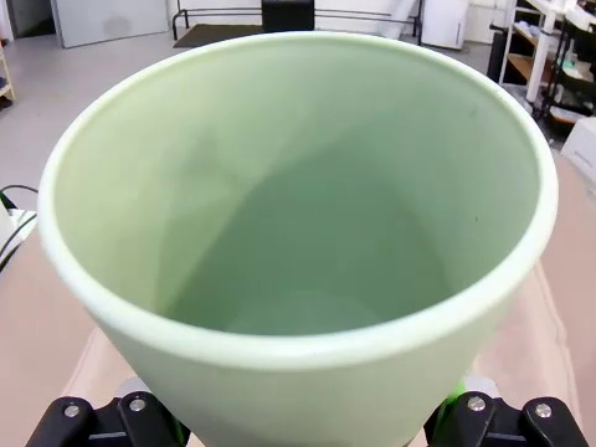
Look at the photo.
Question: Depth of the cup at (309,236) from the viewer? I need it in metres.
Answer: 0.139 metres

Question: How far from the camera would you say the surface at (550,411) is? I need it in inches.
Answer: 3.3 inches

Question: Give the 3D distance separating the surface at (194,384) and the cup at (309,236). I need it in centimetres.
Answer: 8.6 centimetres

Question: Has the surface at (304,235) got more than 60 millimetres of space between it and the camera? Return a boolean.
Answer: True

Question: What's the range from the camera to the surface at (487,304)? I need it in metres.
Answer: 0.051 metres

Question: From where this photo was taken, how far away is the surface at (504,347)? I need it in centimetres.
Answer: 29.2 centimetres

